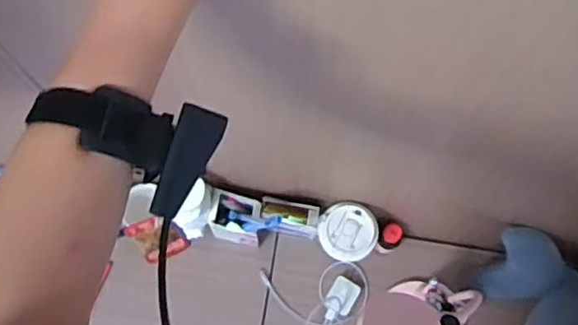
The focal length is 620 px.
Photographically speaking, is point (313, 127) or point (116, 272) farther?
point (116, 272)

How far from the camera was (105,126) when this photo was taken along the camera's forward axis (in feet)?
1.07

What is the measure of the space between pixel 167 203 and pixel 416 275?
33.34 inches

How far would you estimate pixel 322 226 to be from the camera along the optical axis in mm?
957

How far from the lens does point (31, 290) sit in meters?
0.30

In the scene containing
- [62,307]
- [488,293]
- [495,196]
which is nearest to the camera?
[62,307]

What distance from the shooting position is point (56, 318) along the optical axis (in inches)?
12.14

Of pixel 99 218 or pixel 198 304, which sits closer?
pixel 99 218

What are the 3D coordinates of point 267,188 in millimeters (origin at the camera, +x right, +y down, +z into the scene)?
(-33, 39, 936)

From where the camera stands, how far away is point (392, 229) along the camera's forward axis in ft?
3.34

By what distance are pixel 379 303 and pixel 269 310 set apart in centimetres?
20.3

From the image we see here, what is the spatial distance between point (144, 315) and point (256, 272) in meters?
0.21

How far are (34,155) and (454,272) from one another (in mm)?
919

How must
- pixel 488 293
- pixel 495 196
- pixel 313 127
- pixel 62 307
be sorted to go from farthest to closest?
pixel 488 293 > pixel 495 196 > pixel 313 127 > pixel 62 307

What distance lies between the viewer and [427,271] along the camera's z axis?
3.721 ft

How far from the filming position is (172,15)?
353 millimetres

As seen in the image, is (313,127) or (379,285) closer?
(313,127)

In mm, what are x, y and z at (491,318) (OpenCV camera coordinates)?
(332, 255, 1024)

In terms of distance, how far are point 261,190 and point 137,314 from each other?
33.9 cm

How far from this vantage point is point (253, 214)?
3.194ft

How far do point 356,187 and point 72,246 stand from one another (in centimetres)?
68.3

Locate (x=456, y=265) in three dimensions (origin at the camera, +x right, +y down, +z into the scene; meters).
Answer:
(0.299, 0.184, 1.115)

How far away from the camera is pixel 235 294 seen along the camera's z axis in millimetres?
1082
